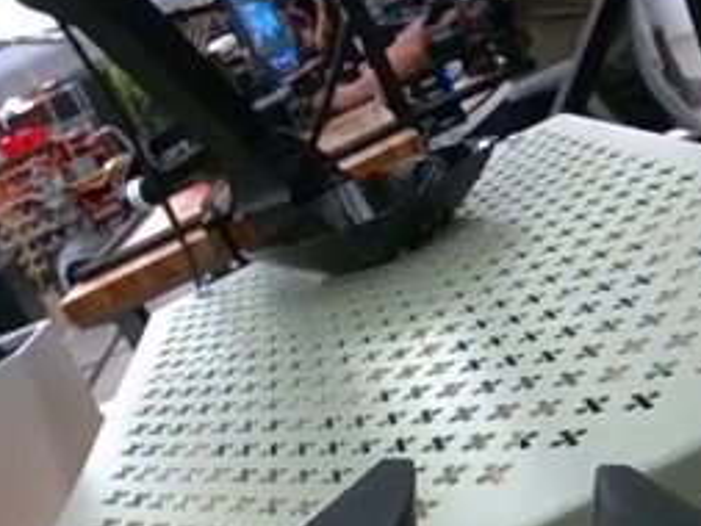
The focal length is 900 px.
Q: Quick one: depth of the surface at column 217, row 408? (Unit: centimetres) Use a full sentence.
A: From where the picture was taken, the surface at column 217, row 408 is about 29.8 cm away.
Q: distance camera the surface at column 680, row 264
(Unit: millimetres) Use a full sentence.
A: The camera sees the surface at column 680, row 264 at a depth of 239 mm.
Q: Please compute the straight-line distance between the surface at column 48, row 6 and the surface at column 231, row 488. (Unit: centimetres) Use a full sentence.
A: The estimated distance from the surface at column 231, row 488 to the surface at column 48, row 6 is 47.6 cm.
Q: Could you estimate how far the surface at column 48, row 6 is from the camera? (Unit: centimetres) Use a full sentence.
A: The surface at column 48, row 6 lies at roughly 62.2 cm from the camera.
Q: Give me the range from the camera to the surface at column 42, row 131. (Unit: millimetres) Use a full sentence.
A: Seen from the camera, the surface at column 42, row 131 lies at a depth of 3892 mm.
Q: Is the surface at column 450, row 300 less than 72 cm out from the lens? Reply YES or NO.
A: YES
